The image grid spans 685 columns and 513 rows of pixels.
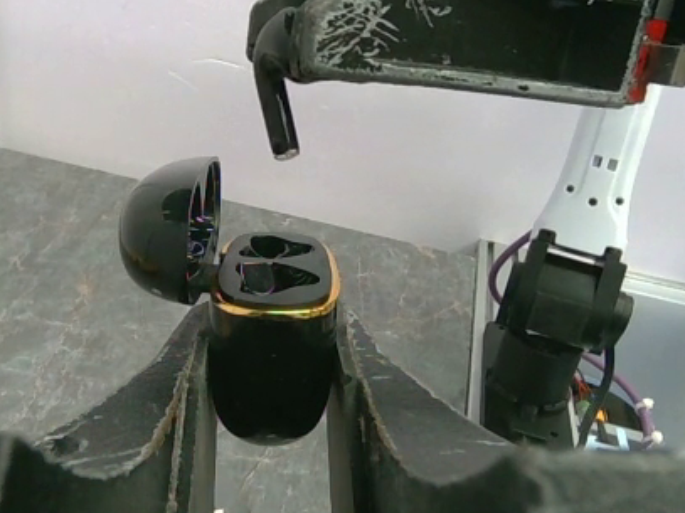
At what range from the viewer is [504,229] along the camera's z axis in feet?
2.753

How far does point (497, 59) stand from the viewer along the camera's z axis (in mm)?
149

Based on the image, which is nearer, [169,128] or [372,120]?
[372,120]

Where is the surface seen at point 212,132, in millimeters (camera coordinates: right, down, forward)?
(-171, -164, 853)

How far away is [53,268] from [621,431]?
0.542 m

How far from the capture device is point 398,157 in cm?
82.2

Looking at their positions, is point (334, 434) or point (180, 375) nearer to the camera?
point (180, 375)

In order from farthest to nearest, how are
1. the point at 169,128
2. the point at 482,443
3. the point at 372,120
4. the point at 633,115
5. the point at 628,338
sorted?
the point at 169,128 → the point at 372,120 → the point at 628,338 → the point at 633,115 → the point at 482,443

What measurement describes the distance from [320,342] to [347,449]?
25mm

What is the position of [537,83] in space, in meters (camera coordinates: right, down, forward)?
(0.043, -0.039, 0.151)

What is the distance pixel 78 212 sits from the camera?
0.752m

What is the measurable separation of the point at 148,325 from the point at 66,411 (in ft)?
0.412

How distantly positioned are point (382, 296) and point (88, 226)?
340 mm

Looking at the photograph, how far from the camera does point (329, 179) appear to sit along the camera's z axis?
85.0 centimetres

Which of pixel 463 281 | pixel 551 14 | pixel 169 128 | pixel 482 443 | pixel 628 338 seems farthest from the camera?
pixel 169 128

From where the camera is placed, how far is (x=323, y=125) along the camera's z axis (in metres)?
0.822

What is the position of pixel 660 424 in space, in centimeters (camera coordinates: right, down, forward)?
(26.6, 14.1, 57.8)

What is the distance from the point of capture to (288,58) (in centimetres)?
12.9

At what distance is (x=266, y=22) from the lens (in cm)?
13.6

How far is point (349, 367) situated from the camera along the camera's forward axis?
109mm

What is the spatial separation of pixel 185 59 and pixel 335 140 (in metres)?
0.218

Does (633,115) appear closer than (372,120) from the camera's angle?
Yes

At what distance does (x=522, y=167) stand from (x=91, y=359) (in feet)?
1.754
